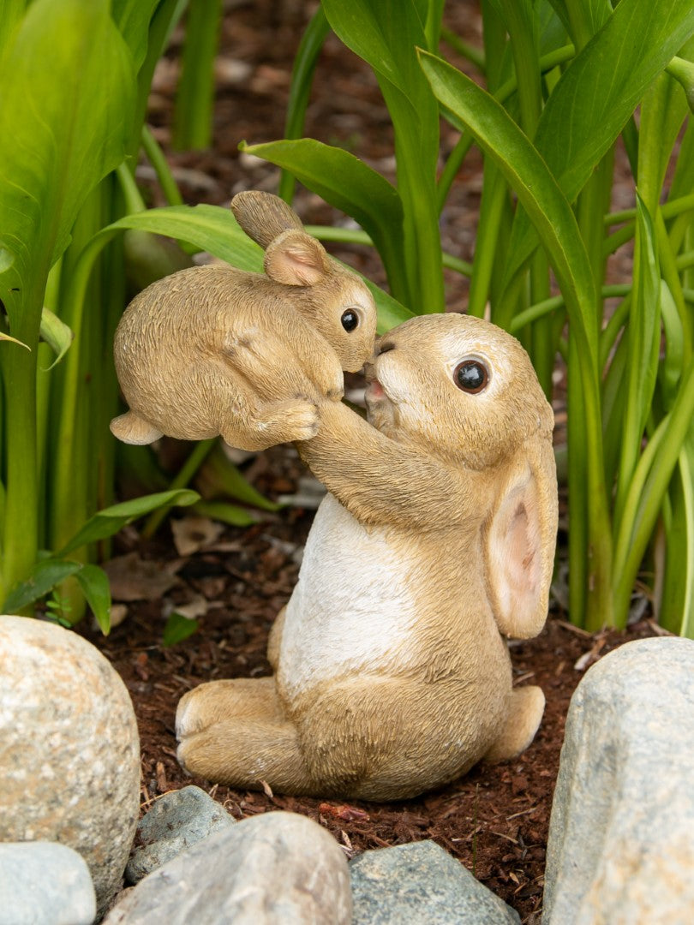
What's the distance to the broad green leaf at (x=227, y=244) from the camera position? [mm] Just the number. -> 798
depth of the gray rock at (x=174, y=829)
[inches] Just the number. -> 29.2
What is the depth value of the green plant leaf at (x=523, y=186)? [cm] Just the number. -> 75.1
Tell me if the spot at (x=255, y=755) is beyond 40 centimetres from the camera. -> Yes
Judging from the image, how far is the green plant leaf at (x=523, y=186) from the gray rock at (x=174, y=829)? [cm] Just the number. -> 29.9
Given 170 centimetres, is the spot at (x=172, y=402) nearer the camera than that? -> Yes
